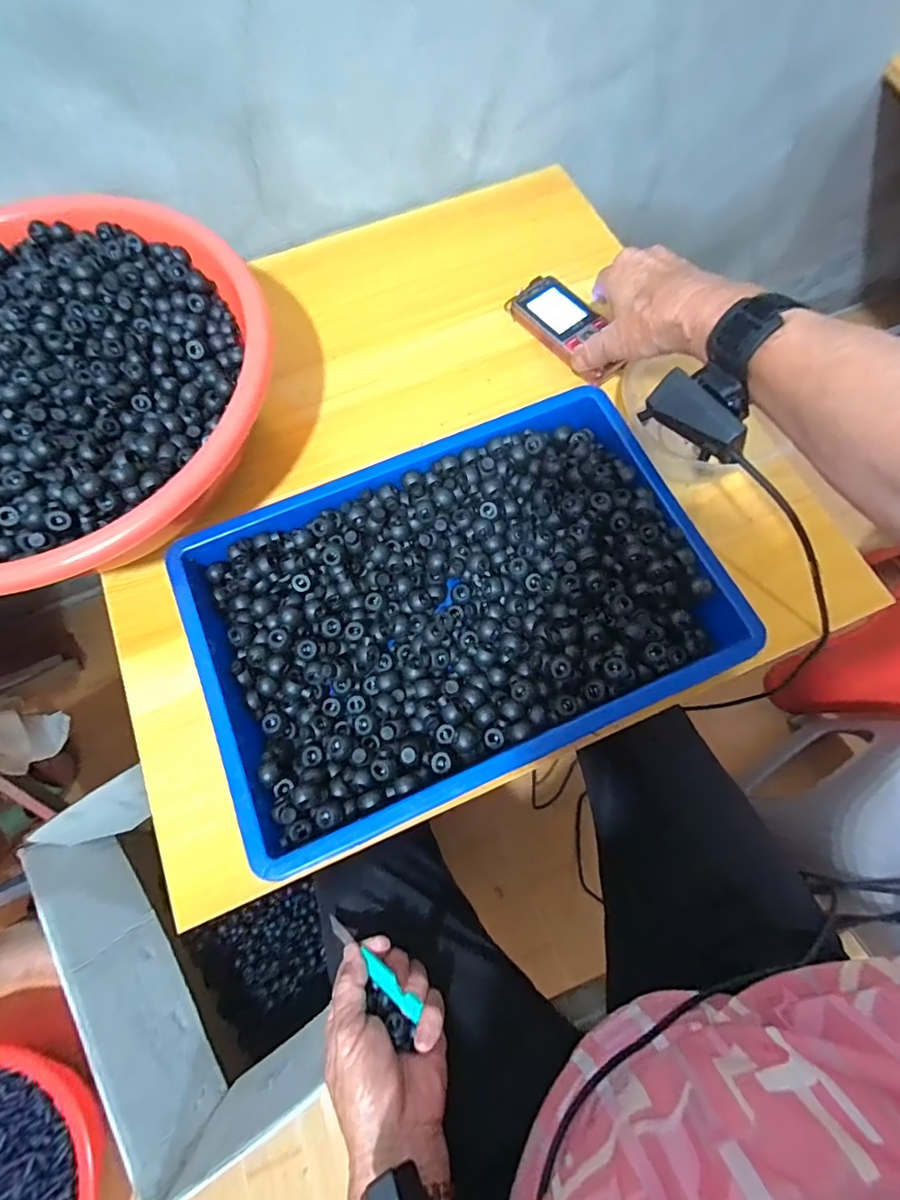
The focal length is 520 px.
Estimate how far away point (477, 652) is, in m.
0.368
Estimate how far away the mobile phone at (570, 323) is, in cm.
51.4
